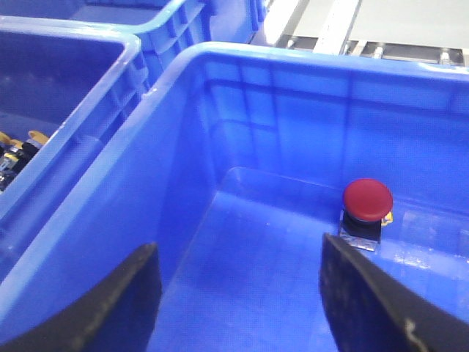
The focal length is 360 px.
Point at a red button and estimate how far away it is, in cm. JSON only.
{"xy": [367, 198], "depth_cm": 28.0}
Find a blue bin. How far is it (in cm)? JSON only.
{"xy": [229, 169], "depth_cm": 39.9}
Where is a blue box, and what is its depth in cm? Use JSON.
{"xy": [72, 84], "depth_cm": 40.2}
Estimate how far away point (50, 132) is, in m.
0.489
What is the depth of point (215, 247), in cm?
35.2
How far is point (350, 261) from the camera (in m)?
0.095
